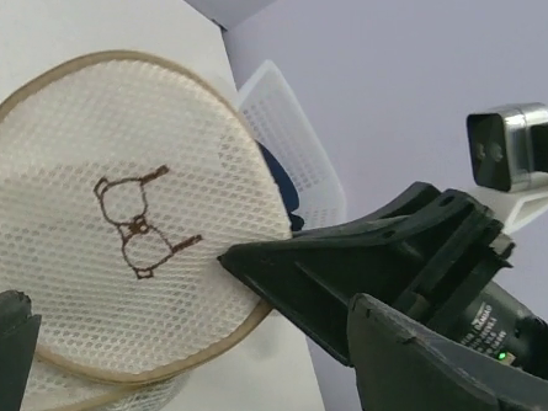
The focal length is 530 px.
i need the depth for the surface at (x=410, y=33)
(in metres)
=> 0.882 m.
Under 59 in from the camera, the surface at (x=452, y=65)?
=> Yes.
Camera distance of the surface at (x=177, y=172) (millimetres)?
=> 258 mm.
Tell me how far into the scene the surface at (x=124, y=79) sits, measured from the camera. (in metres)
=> 0.248 m.
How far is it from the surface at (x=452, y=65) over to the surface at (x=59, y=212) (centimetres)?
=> 73.3 cm.
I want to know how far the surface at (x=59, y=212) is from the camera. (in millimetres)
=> 245 mm.
